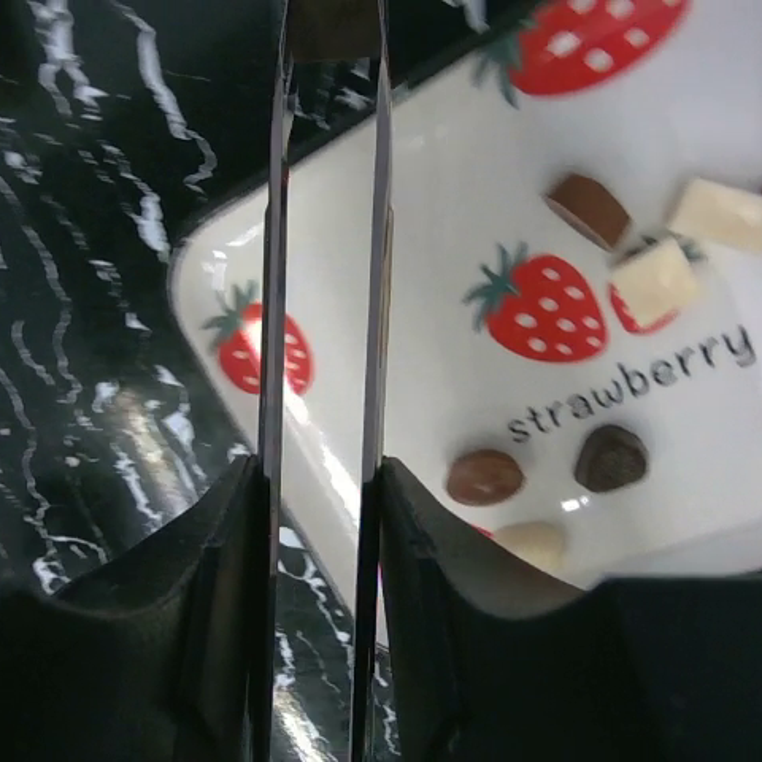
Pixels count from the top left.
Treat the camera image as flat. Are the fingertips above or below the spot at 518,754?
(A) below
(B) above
(B)
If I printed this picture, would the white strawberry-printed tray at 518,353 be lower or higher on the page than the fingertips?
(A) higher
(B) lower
(A)
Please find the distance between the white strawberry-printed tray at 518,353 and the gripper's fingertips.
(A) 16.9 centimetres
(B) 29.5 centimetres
(A)
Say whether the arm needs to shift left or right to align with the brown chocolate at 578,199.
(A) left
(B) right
(B)
